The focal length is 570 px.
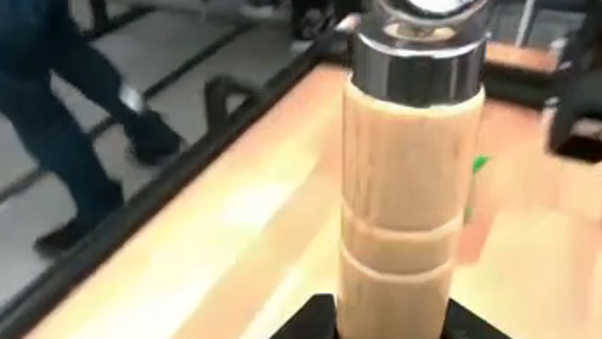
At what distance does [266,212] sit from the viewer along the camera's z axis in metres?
0.542

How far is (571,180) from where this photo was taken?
57.7 cm

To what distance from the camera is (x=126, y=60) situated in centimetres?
284.7

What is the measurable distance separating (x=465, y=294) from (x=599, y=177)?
24.2cm

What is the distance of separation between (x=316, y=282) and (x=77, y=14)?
10.361 ft

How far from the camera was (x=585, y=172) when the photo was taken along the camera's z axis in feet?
1.931

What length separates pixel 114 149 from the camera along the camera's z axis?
2213 millimetres

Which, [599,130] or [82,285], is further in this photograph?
[82,285]

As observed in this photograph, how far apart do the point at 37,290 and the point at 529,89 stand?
59.7cm

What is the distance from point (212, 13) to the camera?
10.997 feet

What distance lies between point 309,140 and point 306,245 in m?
0.174

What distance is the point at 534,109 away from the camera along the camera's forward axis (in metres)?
0.697

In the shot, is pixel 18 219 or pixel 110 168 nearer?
pixel 18 219

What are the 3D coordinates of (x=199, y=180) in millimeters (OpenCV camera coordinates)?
(-102, 13, 582)

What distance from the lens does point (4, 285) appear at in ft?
5.413

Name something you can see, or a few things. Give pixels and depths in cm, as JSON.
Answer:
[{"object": "hand rake", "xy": [402, 250], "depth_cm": 7.8}]

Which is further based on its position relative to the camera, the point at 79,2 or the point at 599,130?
the point at 79,2

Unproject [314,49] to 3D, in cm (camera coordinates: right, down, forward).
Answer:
(2.1, -16.6, 80.9)
